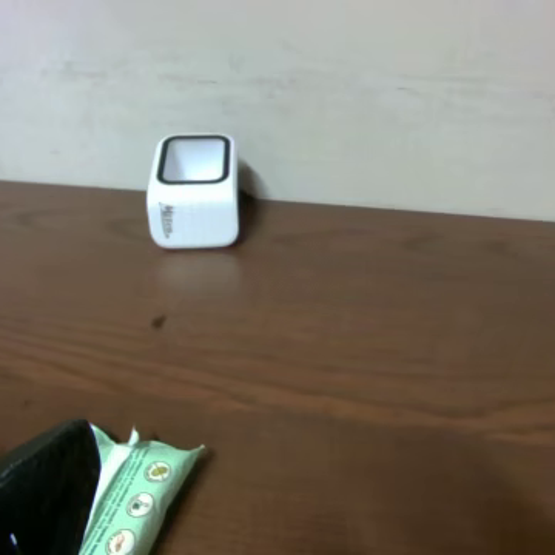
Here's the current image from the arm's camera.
**In the direction the gripper is pointing, how far off is the green packet at column 145, row 470?
(1) 11.4 centimeters
(2) 41.2 centimeters
(3) 6.0 centimeters
(4) 21.7 centimeters**
(1)

**Is it an upward or downward move in the gripper's image to point at the green packet at column 145, row 470?
(1) down
(2) up**
(1)

**does the gripper need to shift left to line up with the green packet at column 145, row 470
(1) Yes
(2) No**
(1)

